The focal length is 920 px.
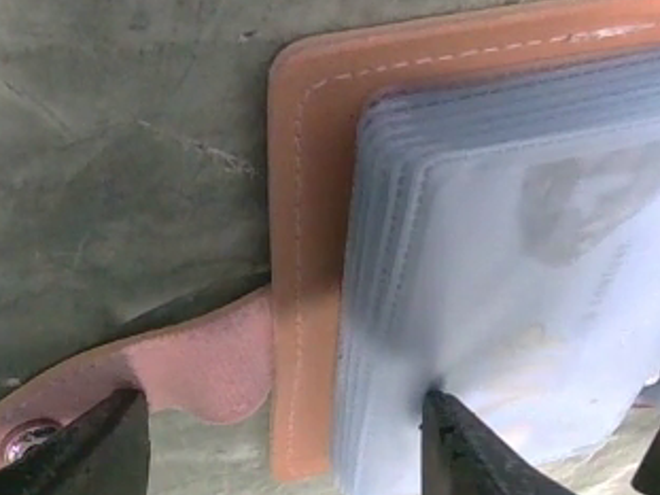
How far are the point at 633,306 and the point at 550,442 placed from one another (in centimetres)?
4.3

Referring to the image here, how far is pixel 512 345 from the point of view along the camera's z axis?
14.1cm

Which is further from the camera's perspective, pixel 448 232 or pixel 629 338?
pixel 629 338

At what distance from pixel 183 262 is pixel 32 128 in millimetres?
32

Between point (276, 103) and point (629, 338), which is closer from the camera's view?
point (276, 103)

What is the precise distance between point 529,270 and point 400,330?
2.0 cm

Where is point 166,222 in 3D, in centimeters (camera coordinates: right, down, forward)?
(-2.2, -0.3, 12.2)

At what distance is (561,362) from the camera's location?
0.489ft

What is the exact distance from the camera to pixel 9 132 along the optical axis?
4.09 inches

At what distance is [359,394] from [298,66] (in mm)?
58

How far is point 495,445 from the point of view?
11.5 centimetres

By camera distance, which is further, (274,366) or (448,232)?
(274,366)

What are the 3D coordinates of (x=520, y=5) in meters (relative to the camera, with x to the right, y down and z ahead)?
(0.023, -0.029, 0.112)

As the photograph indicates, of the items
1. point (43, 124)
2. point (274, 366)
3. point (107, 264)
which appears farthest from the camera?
point (274, 366)

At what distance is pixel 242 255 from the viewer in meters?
0.131

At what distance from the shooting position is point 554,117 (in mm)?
109

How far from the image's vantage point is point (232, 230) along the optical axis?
0.417ft

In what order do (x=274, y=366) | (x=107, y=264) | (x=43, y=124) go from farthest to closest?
(x=274, y=366) → (x=107, y=264) → (x=43, y=124)

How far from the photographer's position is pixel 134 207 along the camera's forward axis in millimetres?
118

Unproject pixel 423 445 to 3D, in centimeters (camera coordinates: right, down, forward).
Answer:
(1.5, 3.1, 14.4)

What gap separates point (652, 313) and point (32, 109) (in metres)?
0.097

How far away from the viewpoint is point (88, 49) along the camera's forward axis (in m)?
0.099

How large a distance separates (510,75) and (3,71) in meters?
0.059
